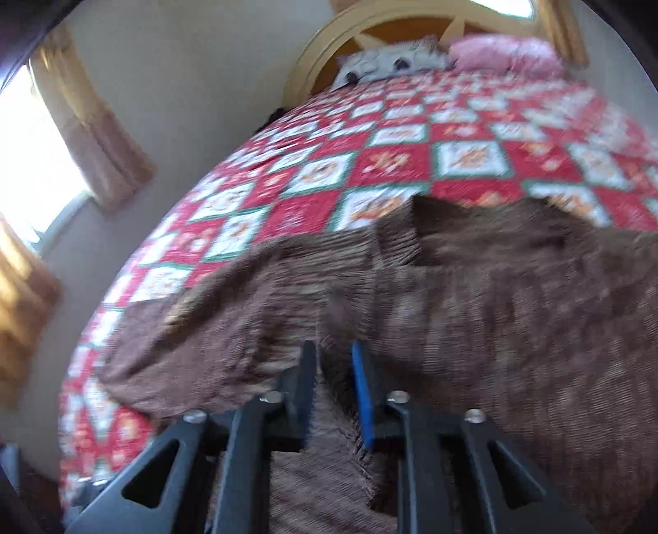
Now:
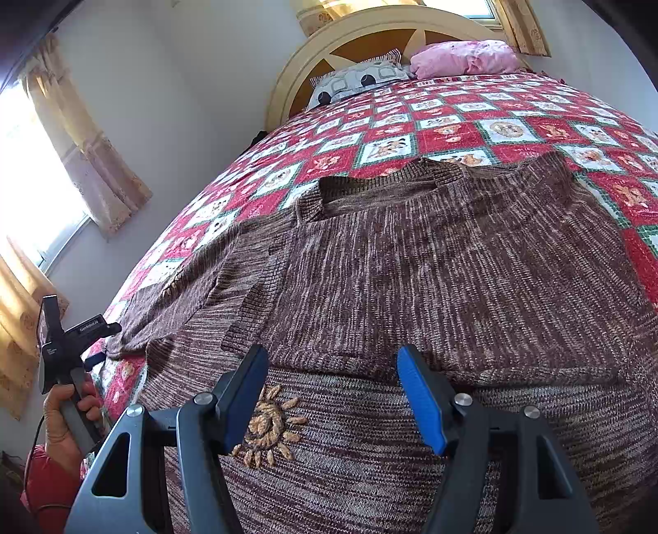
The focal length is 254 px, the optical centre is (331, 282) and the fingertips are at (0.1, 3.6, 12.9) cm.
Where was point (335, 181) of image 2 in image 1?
[429, 204]
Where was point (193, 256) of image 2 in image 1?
[207, 281]
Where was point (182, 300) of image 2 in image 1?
[194, 349]
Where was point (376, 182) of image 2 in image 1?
[486, 218]
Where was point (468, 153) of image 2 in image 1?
[574, 191]
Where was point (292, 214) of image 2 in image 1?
[366, 245]
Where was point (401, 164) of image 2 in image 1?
[501, 189]
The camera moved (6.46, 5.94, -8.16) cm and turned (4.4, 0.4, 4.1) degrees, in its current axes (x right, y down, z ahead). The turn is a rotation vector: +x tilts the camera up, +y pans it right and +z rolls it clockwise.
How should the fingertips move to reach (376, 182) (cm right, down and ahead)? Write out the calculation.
In image 1: (486, 218)
Lens distortion: too large to triangulate
Estimated depth: about 25.2 cm
Right of the camera: about 4.8 cm
Down from the camera: about -10.7 cm
From the fingertips = (right, down, depth) - fingertips = (4.8, -10.7, 25.2) - (0.1, 3.6, 12.9) = (4.7, -14.3, 12.3) cm
Would the fingertips close on that exact spot? no
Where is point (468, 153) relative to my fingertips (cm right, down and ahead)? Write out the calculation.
In image 1: (574, 191)
Lens distortion: too large to triangulate
Estimated depth: about 23.4 cm
Right of the camera: about 15.8 cm
Down from the camera: about -15.0 cm
From the fingertips = (right, down, depth) - fingertips = (15.8, -15.0, 23.4) - (0.1, 3.6, 12.9) = (15.7, -18.6, 10.5) cm
Would the fingertips close on that exact spot? no
